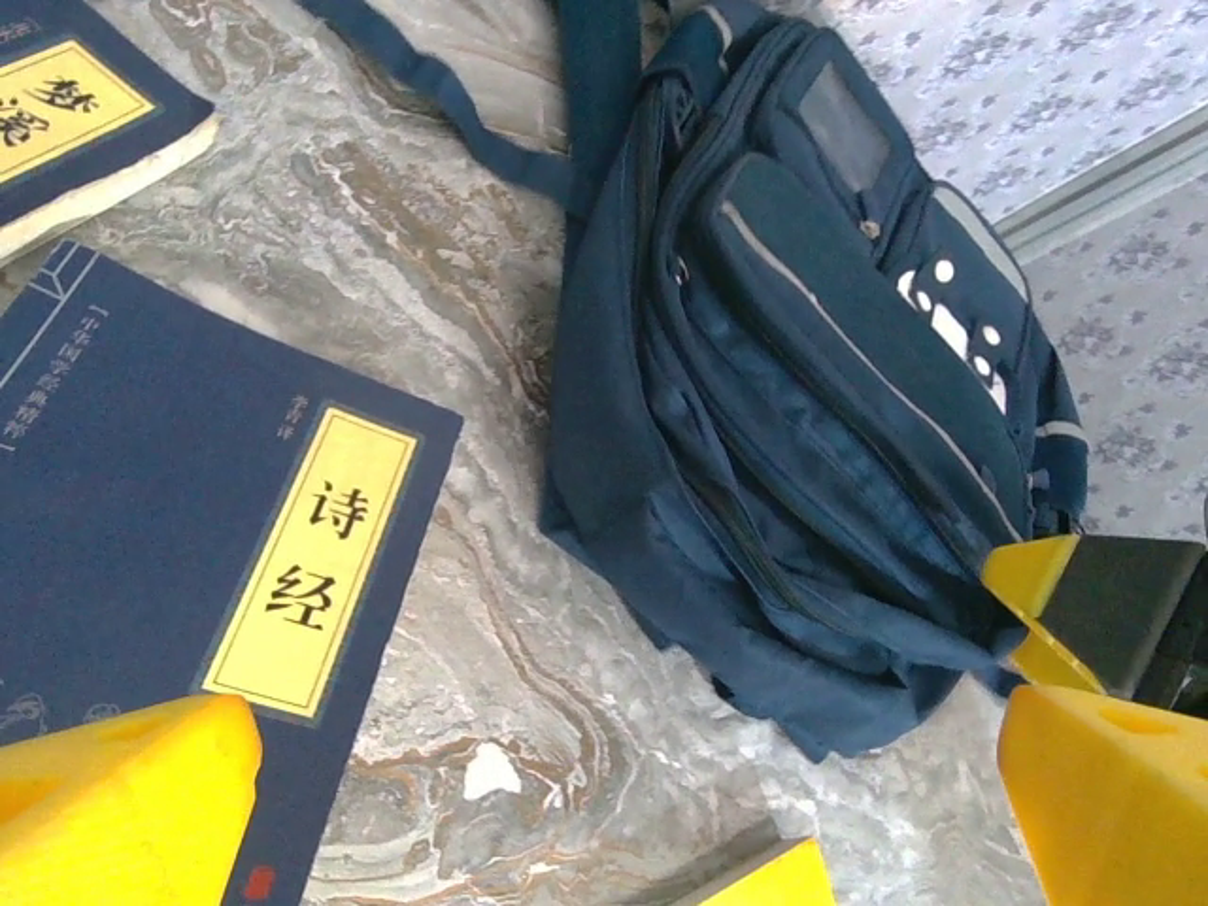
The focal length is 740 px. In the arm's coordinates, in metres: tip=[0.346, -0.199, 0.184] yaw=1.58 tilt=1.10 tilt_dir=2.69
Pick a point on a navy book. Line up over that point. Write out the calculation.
Navy book: pixel (189, 586)
Where the gripper would land: (233, 777)
Gap right in the image ≈ -0.026 m
Gap up in the image ≈ 0.047 m
Image right, in the arm's axes = (cos(yaw), sin(yaw)) = (cos(1.58), sin(1.58)) = (-0.009, 1.000)
Image up, in the arm's axes = (-sin(yaw), cos(yaw)) = (-1.000, -0.009)
Move = gap right · image right + gap up · image up = -0.026 · (-0.009, 1.000) + 0.047 · (-1.000, -0.009) = (-0.047, -0.026) m
Target = tip + move = (0.346, -0.199) + (-0.047, -0.026) = (0.299, -0.225) m
Distance to move = √((-0.047)² + (-0.026)²) = 0.054 m
Already lined up (within 0.02 m)? 0.054 ≥ 0.02, so no
